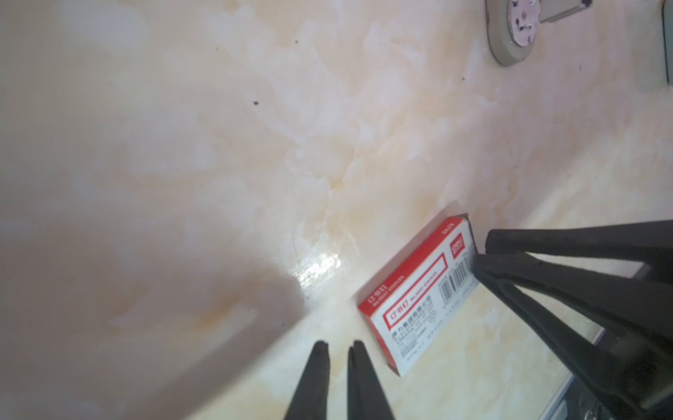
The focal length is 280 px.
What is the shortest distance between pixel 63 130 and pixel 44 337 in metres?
0.048

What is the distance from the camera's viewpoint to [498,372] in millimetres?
190

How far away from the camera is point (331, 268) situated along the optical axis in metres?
0.110

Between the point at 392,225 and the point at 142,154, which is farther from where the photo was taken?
the point at 392,225

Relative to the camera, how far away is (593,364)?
0.118 metres

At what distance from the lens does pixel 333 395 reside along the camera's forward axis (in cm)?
11.8

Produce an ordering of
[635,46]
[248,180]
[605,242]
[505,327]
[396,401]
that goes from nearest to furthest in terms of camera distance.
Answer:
1. [248,180]
2. [605,242]
3. [396,401]
4. [505,327]
5. [635,46]

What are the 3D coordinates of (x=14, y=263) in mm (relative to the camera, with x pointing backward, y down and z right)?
(-65, 12, -75)

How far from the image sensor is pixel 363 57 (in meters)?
0.105

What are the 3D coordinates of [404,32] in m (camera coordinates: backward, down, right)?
(-0.113, -0.070, 0.029)

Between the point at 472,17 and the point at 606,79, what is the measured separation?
7.06 inches

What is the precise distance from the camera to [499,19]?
13.3cm

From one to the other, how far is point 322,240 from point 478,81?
0.372ft

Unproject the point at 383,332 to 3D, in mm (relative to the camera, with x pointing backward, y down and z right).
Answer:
(-119, 49, 20)

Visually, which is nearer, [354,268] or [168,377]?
[168,377]

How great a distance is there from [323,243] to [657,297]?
0.115 metres

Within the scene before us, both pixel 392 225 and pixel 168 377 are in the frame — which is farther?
pixel 392 225

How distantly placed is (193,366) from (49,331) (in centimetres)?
3.7

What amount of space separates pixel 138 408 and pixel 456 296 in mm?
134

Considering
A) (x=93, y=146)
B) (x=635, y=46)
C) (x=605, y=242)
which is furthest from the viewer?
(x=635, y=46)

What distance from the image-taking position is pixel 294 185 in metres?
0.098

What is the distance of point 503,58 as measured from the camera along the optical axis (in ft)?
0.466

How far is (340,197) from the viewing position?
108mm
